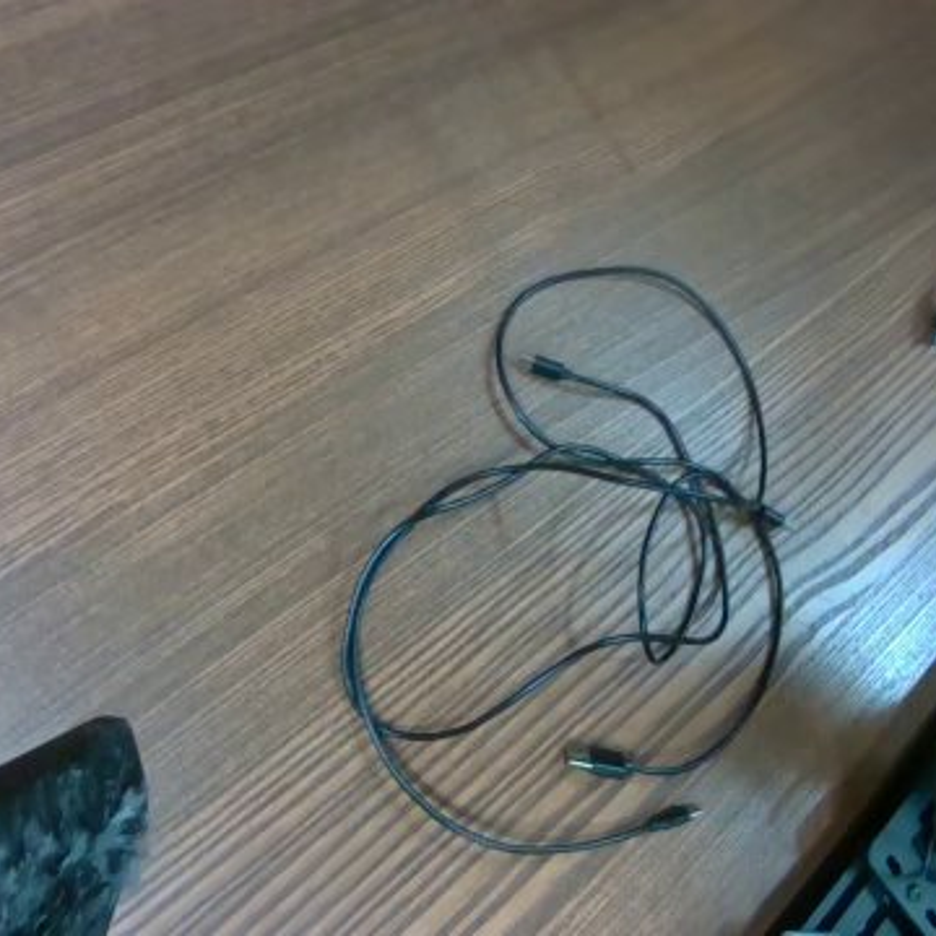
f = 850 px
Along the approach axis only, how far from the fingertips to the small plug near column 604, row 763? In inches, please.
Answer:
About 9.2 in along the axis.
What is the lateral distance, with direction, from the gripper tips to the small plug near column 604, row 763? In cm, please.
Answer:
My estimate is 2.2 cm right.
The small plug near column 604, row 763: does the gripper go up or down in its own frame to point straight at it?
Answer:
Go down.
